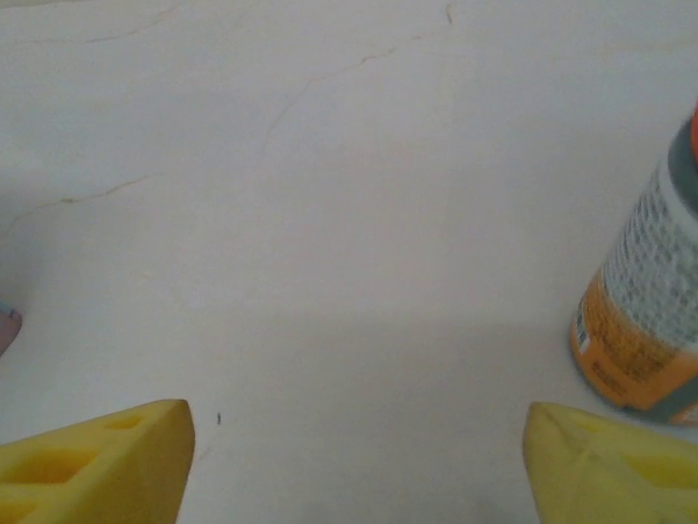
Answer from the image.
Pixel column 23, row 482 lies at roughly 6.6 cm from the camera.
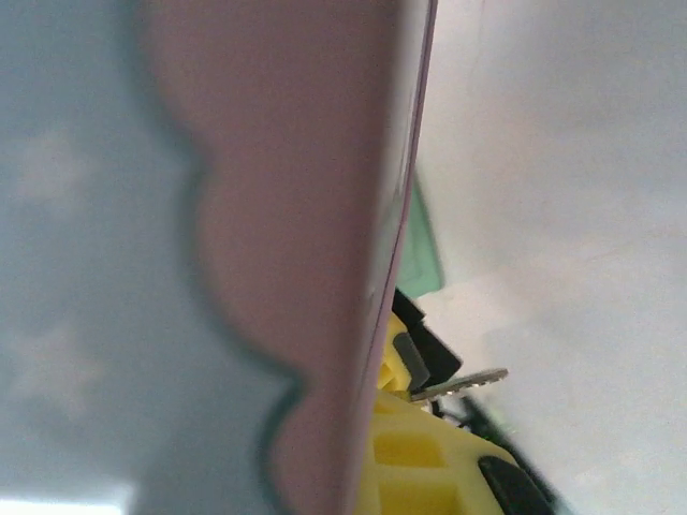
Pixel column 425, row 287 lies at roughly 52.0 cm from the camera.
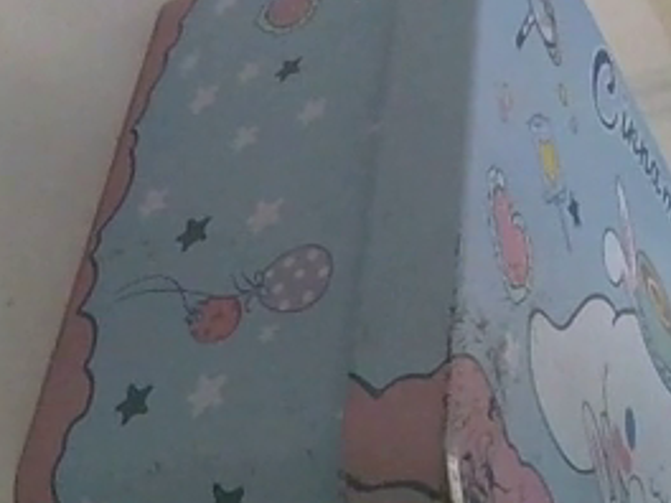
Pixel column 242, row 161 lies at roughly 16.0 cm from the camera.
